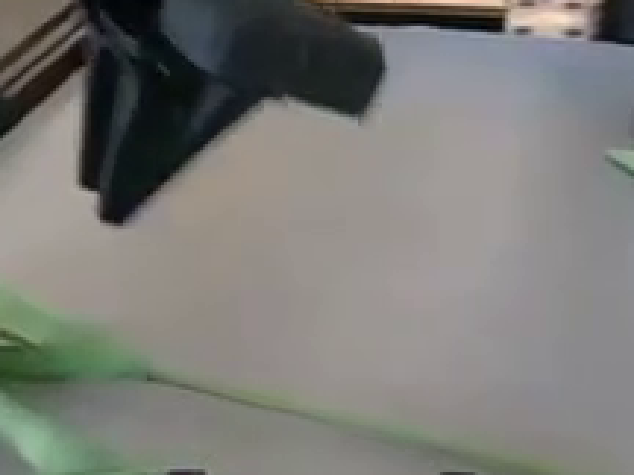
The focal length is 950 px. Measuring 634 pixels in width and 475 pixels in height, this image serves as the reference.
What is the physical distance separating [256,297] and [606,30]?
0.327 metres

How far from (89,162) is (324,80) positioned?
122mm

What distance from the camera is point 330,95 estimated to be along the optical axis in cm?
25.8

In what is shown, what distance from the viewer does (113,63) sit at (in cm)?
32.7

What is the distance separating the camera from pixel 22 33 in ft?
11.014

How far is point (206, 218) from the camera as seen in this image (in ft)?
1.561

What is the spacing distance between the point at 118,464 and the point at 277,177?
22.1cm

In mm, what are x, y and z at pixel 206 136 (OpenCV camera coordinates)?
(-37, -33, 317)

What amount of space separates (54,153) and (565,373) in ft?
1.038

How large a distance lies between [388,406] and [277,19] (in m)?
0.165

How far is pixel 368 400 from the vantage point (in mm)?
359

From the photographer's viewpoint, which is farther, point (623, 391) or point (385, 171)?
point (385, 171)

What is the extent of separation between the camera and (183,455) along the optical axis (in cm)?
33.5

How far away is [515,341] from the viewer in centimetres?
38.7

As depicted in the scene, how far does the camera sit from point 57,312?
0.413 meters

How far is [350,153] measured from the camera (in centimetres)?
52.9

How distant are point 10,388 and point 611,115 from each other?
36.6 cm

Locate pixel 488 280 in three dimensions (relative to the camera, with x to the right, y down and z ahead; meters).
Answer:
(0.074, 0.020, 0.424)

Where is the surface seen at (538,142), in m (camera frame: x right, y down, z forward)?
(0.118, -0.050, 0.533)

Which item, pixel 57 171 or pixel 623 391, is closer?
pixel 623 391
